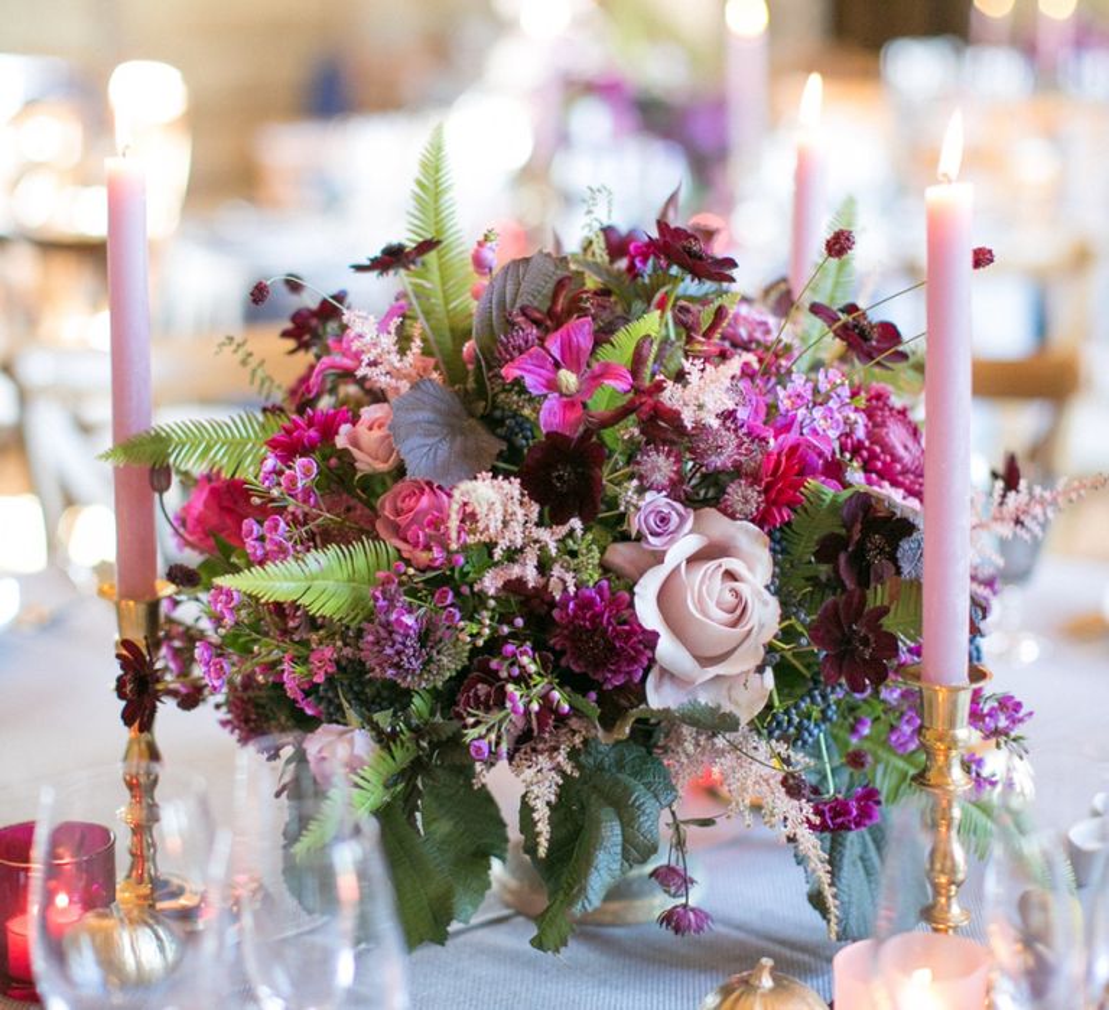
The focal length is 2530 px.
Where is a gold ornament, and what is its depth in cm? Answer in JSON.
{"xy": [763, 991], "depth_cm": 114.9}
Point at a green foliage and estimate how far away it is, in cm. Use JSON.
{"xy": [441, 263], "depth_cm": 135.4}
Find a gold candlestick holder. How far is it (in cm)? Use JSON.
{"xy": [143, 888], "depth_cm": 119.9}
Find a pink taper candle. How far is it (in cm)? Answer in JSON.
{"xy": [947, 420], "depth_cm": 117.0}
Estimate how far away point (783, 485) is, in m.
1.249
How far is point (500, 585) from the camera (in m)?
1.220
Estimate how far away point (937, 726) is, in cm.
117.9
